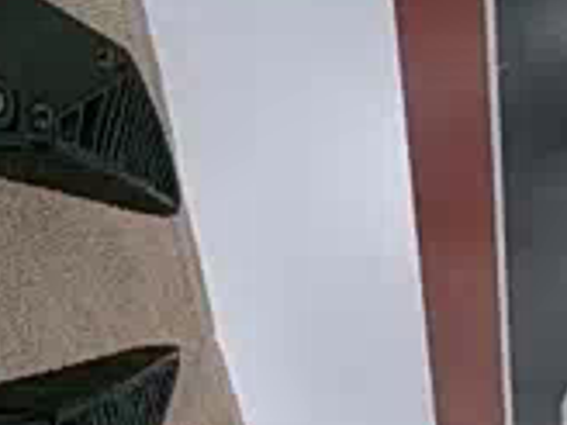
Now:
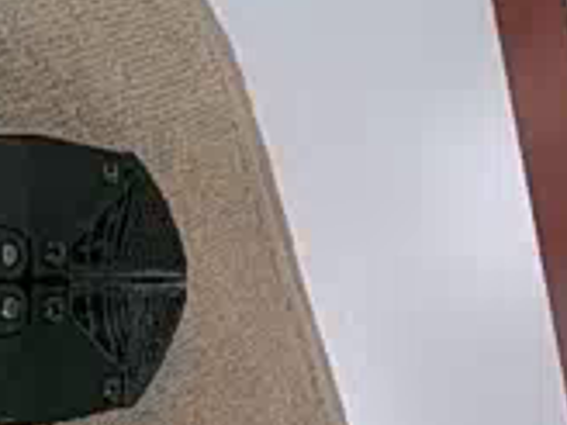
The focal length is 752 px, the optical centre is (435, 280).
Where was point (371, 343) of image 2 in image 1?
[244, 264]
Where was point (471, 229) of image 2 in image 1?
[350, 173]
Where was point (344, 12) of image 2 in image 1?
out of view
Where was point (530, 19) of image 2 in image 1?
out of view
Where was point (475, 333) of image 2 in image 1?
[344, 269]
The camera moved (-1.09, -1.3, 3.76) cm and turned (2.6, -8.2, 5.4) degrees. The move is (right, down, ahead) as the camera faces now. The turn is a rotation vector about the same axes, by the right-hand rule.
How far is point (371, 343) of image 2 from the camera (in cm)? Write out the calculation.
In image 1: (244, 264)
Lens distortion: small
Corrected for the turn = (244, 264) rotated by (-2.6, 8.2, -5.4) degrees = (356, 311)
Disparity in y = 311 − 343 = -32 px
Pixels from centre = 311 − 280 = 31 px
Depth = (focal length × move down − pixels from centre × move ahead) / disparity = (752 × (-1.3) − 31 × 3.76) / (-32) = (-977.6 − 116.56) / (-32) = -1094.16 / (-32) = 34.2 cm
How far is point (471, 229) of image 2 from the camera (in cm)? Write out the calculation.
In image 1: (350, 173)
Lens distortion: small
Corrected for the turn = (350, 173) rotated by (-2.6, 8.2, -5.4) degrees = (450, 212)
Disparity in x = 450 − 471 = -21 px
Pixels from centre = 450 − 435 = 15 px
Depth = (focal length × move right − pixels from centre × move ahead) / disparity = (752 × (-1.09) − 15 × 3.76) / (-21) = (-819.68 − 56.4) / (-21) = -876.08 / (-21) = 41.7 cm
